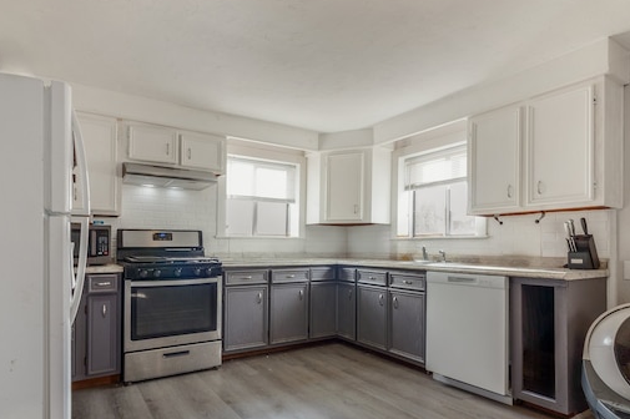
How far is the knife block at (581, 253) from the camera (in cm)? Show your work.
Opposite edges: (583, 234), (583, 269)
Actual size ≈ 24.4 cm
Size in the image = 269 - 234 = 35 px
Focal length ≈ 390 px
Depth = focal length × actual size / size in the image = 390 × 24.4 / 35 = 271.9 cm
